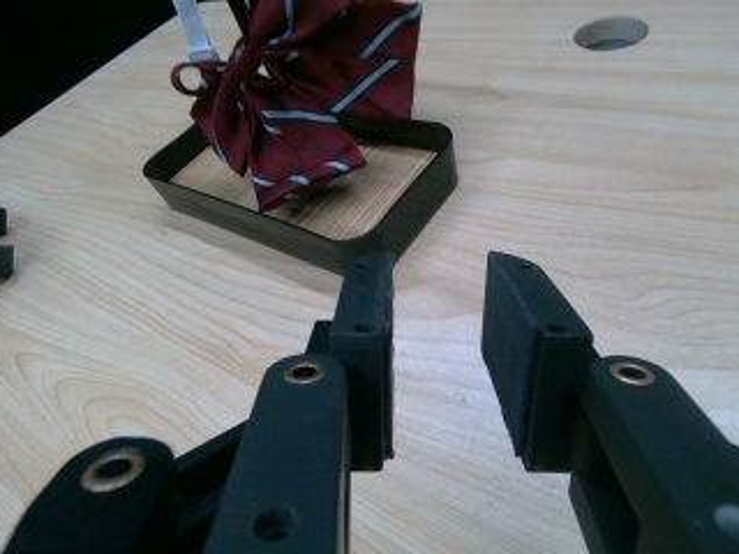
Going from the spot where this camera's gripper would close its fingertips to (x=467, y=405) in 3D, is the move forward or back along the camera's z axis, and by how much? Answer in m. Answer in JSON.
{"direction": "forward", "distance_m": 0.087}

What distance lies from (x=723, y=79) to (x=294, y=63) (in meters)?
0.25

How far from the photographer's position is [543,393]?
0.247 feet

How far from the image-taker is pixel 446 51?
39.4 centimetres

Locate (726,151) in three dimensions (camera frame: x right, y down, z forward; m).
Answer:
(0.182, -0.064, 0.244)

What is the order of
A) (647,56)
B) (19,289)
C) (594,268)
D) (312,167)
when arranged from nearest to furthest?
(594,268), (312,167), (647,56), (19,289)

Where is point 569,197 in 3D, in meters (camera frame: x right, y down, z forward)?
(0.104, -0.041, 0.255)

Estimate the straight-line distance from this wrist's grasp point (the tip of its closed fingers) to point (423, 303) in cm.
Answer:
12.7

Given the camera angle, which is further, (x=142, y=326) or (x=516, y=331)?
(x=142, y=326)

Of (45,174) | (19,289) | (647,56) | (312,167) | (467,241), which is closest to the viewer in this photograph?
(467,241)

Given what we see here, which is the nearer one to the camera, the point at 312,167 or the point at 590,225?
the point at 590,225

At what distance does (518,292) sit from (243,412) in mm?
173

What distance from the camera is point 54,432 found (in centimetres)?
25.3

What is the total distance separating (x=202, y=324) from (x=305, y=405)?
0.22 meters

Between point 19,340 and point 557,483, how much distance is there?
1.015 feet

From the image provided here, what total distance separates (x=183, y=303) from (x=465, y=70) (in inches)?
10.03

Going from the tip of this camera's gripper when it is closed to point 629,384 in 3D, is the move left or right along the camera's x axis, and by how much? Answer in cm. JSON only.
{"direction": "right", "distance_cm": 2.0}

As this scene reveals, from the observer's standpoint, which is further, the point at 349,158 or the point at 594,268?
the point at 349,158

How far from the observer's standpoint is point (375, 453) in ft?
0.26

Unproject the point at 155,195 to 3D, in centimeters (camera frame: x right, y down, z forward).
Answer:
(-15.5, -6.0, 37.6)

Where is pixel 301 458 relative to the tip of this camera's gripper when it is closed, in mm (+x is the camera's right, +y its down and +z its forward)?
(-23, 14, -56)

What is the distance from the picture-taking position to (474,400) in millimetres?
199

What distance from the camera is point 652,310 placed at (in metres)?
0.20

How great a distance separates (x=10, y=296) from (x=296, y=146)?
0.22 metres

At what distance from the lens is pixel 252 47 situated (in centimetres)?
26.2

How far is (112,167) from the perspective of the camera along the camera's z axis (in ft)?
1.40

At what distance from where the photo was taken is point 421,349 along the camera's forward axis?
22.2cm
